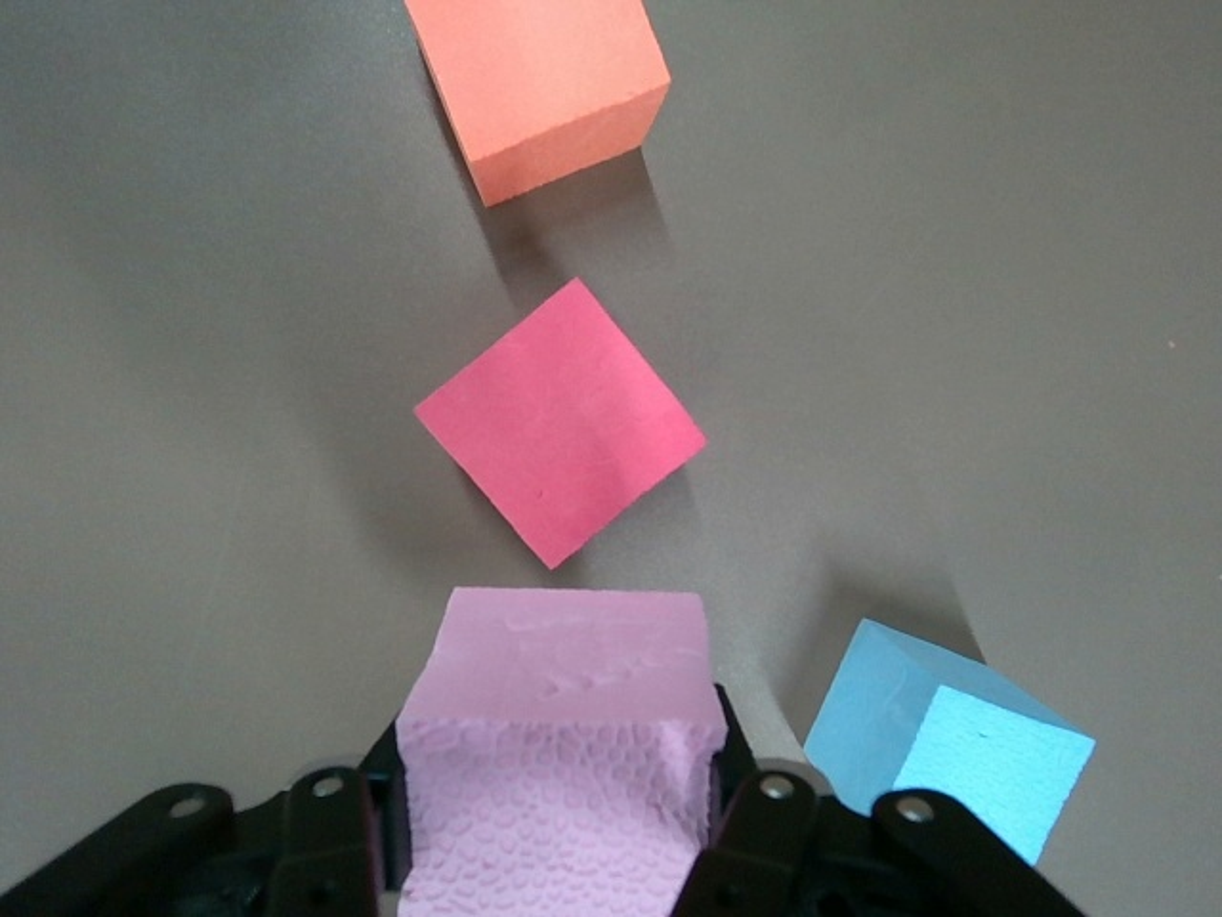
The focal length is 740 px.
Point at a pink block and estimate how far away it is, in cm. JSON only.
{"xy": [558, 421], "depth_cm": 21.0}
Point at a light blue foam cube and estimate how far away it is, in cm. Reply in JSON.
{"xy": [913, 717], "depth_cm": 23.9}
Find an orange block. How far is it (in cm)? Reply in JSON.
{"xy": [554, 86], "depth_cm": 19.8}
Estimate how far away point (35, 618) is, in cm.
26.1
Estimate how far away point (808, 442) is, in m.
0.28
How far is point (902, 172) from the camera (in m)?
0.27
